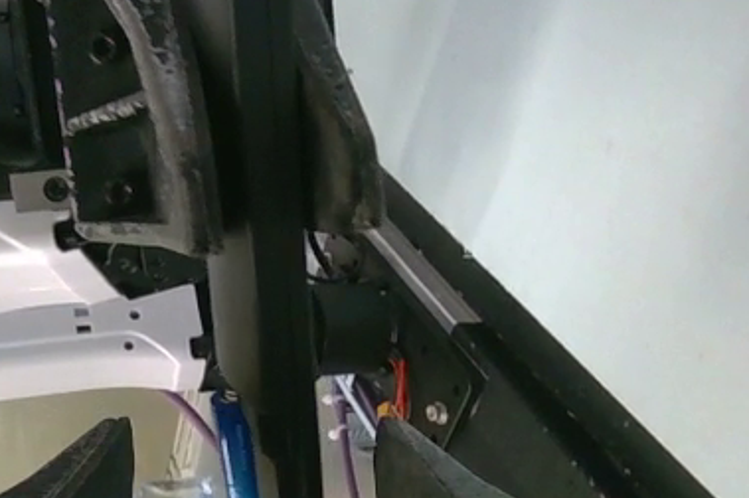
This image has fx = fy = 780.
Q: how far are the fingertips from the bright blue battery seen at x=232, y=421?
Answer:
11 millimeters
